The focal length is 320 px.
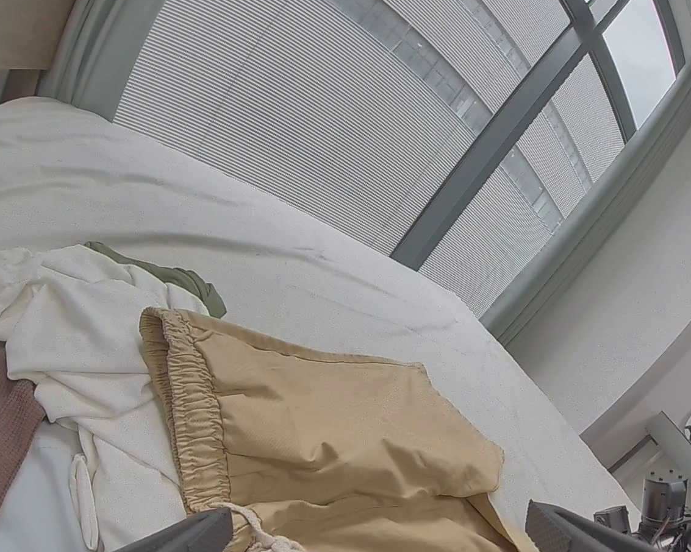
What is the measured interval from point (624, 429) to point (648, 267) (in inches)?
47.01

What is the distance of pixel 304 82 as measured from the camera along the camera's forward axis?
3.590ft

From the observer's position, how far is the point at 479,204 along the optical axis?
148.7 cm

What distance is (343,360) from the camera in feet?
1.395

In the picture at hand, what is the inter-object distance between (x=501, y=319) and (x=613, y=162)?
121.6cm

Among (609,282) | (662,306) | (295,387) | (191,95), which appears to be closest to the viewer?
(295,387)

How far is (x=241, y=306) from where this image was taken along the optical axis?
40.6cm

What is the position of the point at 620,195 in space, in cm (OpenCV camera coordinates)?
(167.7, -60.3, 158.1)

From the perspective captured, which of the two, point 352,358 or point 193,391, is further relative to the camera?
point 352,358

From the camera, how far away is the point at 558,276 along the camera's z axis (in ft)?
5.711

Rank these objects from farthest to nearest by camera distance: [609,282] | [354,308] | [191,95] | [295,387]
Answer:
[609,282]
[191,95]
[354,308]
[295,387]

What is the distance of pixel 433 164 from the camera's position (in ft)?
4.724

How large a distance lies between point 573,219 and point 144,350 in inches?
81.03

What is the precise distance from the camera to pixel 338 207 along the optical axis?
1.373 metres

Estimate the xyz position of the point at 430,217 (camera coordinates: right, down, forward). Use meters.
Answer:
(0.400, -0.290, 1.502)

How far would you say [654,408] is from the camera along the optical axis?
1.500 meters

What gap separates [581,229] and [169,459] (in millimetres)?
2116

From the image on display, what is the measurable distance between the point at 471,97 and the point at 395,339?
1.281 m

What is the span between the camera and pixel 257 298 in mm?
446

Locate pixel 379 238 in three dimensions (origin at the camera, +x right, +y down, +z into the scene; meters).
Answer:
(0.159, -0.180, 1.522)

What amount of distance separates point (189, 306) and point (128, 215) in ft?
0.838

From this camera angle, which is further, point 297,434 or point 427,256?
point 427,256

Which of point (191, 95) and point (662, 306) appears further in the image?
point (662, 306)
